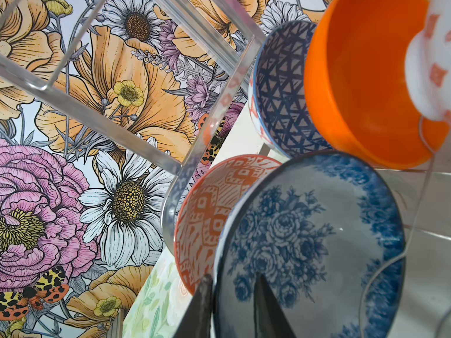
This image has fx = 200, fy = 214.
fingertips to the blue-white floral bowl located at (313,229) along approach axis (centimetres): 4.5
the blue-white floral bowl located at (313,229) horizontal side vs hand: right
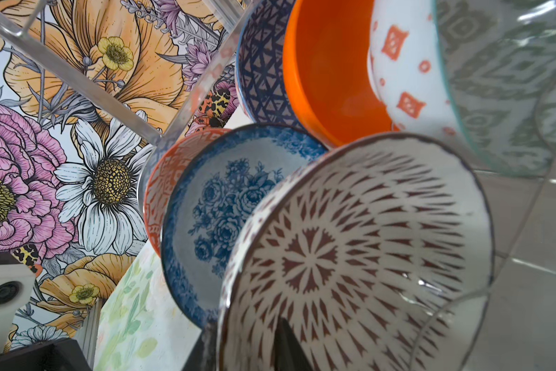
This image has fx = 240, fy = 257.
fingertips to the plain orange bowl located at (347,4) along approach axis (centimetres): 12.5
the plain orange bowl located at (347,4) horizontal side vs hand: right
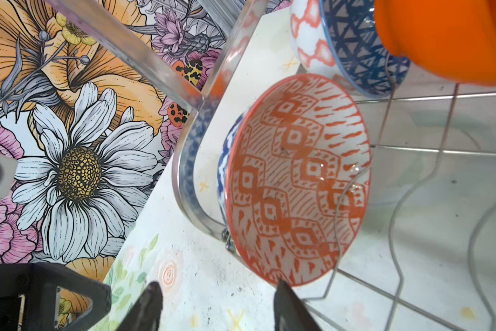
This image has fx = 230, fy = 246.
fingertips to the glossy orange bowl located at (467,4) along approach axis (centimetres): 5.1
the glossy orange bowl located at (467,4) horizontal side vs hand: right
